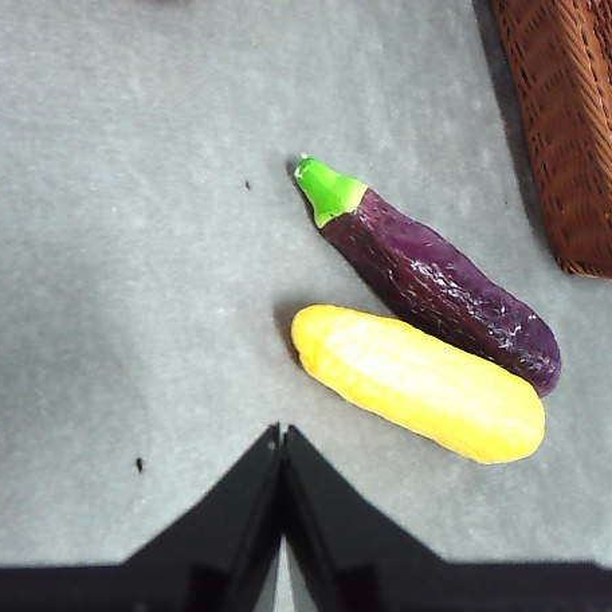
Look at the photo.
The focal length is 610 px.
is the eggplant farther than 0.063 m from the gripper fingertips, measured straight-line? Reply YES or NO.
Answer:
YES
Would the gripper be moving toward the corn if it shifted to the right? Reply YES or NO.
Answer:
YES
